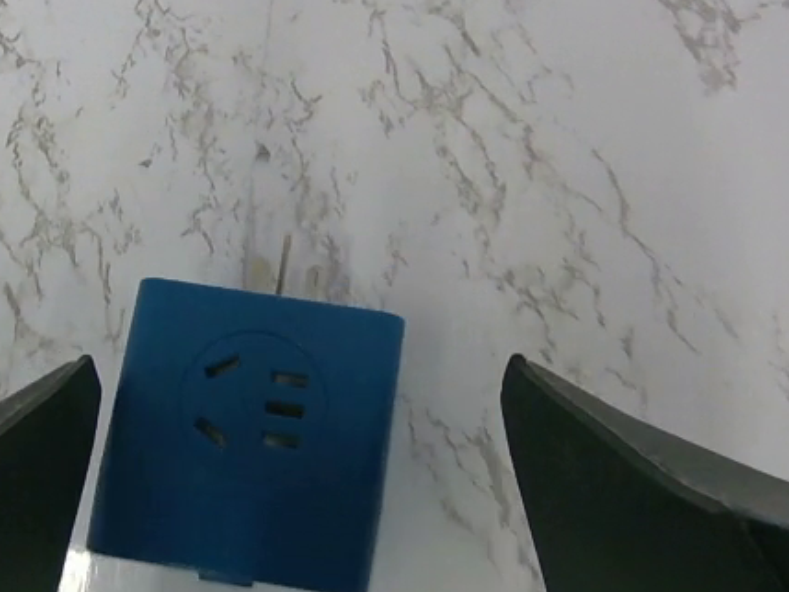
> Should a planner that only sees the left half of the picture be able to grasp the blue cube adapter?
yes
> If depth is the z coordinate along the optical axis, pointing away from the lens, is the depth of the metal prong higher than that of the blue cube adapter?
yes
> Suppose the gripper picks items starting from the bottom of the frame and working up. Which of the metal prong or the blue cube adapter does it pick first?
the blue cube adapter
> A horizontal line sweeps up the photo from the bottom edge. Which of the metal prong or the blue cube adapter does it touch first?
the blue cube adapter
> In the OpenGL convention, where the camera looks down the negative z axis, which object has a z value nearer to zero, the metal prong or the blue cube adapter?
the blue cube adapter
